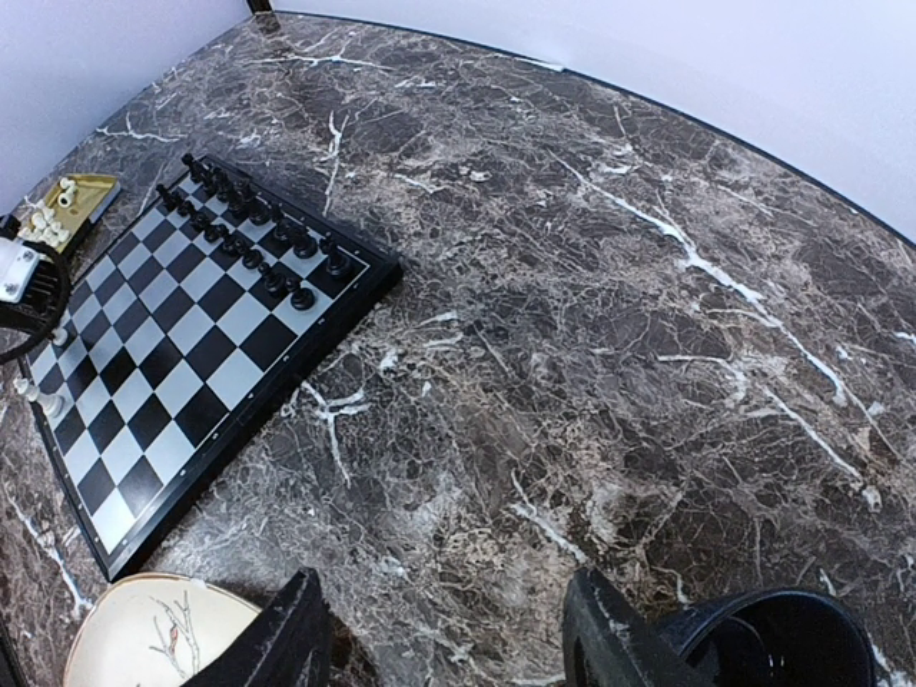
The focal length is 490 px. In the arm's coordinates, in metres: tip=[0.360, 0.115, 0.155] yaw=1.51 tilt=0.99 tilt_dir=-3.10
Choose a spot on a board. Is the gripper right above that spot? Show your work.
Board: pixel (182, 354)
Spot straight below the gripper: (492, 600)
Gap right in the image ≈ -0.204 m
Gap up in the image ≈ 0.148 m
Image right, in the arm's axes = (cos(yaw), sin(yaw)) = (cos(1.51), sin(1.51)) = (0.061, 0.998)
Image up, in the arm's axes = (-sin(yaw), cos(yaw)) = (-0.998, 0.061)
Move = gap right × image right + gap up × image up = -0.204 × (0.061, 0.998) + 0.148 × (-0.998, 0.061) = (-0.160, -0.195) m
Goal = tip + move = (0.360, 0.115) + (-0.160, -0.195) = (0.200, -0.080) m
Length of the move = √((-0.160)² + (-0.195)²) = 0.252 m
Lined up (within 0.02 m)? 0.252 ≥ 0.02, so no
